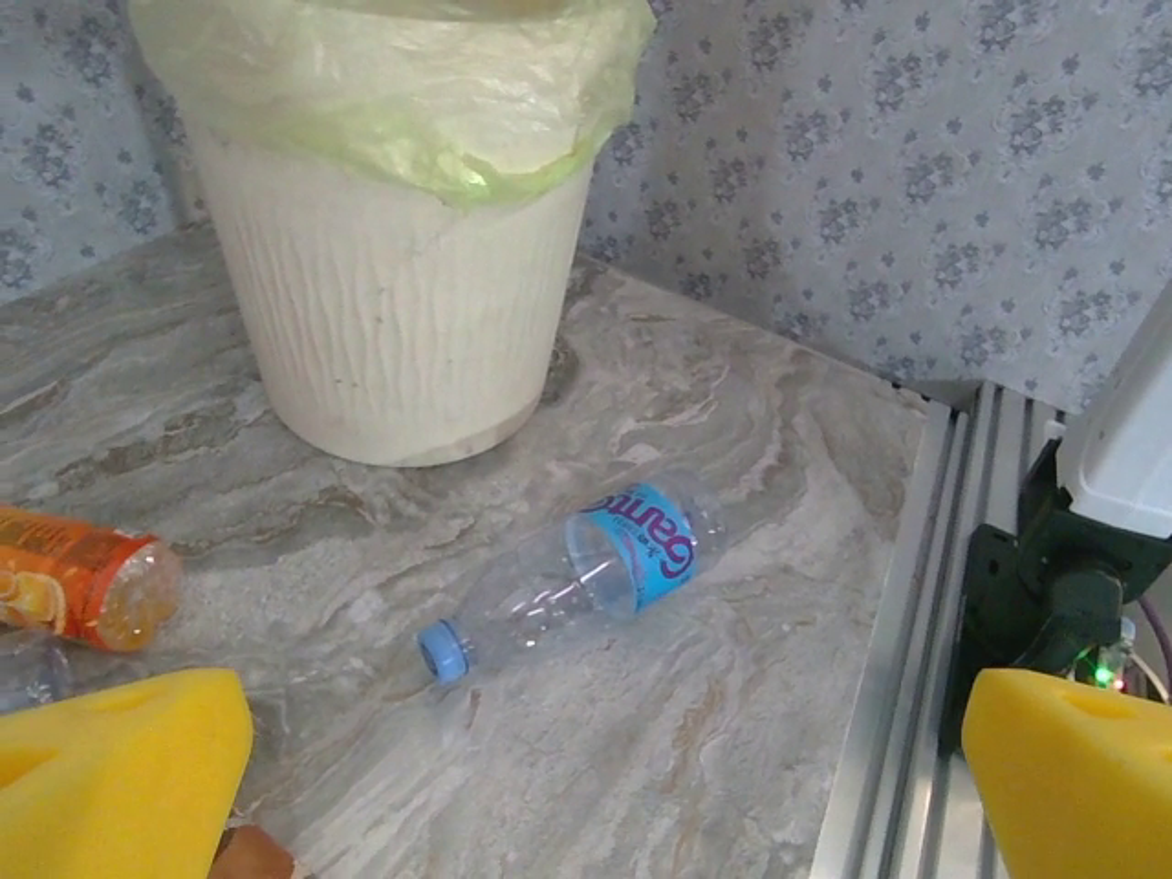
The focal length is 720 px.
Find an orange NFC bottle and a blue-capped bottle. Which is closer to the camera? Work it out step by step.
Orange NFC bottle: pixel (83, 581), depth ≈ 35.2 cm
Blue-capped bottle: pixel (599, 566), depth ≈ 41.2 cm
Depths: 35.2 < 41.2
Closer: orange NFC bottle
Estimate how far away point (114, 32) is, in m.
0.56
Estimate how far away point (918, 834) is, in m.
0.39
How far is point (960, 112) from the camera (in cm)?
59.5
